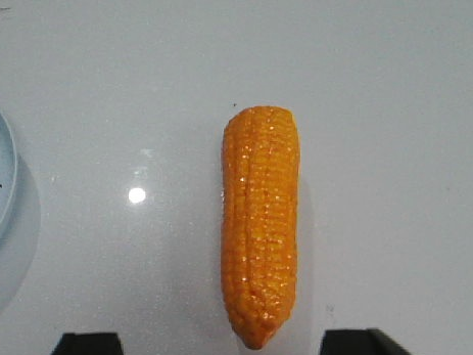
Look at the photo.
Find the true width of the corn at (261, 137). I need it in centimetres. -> Around 3.6 centimetres
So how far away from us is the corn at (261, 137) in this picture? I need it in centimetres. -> Around 26.8 centimetres
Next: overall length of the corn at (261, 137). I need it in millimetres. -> Around 131 millimetres
